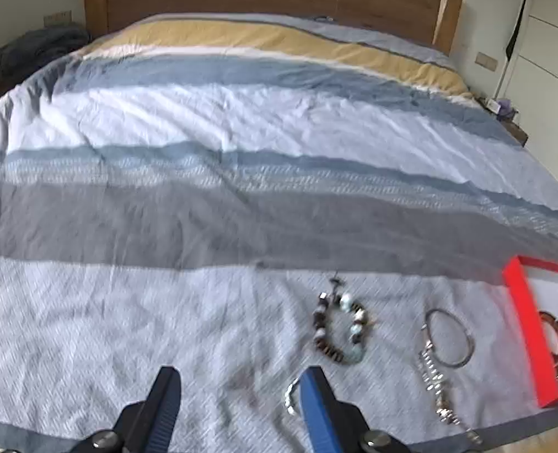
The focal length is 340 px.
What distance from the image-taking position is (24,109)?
611mm

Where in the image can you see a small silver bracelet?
(290,394)

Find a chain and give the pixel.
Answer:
(438, 388)

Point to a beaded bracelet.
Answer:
(323, 339)

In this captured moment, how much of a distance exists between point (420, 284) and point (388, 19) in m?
1.636

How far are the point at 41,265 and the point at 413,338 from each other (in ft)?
1.325

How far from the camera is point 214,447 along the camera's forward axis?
0.207 metres

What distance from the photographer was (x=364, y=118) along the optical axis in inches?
29.31

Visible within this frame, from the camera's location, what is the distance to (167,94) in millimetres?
699

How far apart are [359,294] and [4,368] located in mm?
357

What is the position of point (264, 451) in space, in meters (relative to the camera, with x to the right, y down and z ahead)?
(-0.007, 0.164, 0.210)

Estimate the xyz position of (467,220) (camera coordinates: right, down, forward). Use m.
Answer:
(0.311, -0.022, 0.497)

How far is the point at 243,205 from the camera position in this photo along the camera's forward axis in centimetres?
42.5

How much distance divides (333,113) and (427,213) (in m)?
0.354

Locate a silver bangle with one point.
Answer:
(434,314)

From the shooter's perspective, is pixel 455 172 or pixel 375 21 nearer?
pixel 455 172

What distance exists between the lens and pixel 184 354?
259 mm

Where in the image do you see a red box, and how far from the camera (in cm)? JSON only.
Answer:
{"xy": [521, 312], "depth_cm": 35.1}

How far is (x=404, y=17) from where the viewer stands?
1.439 meters

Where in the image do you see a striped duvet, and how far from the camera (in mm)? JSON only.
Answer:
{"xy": [190, 223], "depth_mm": 386}

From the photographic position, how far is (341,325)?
1.008 ft

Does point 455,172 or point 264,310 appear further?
point 455,172

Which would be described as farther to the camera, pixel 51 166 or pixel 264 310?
pixel 51 166
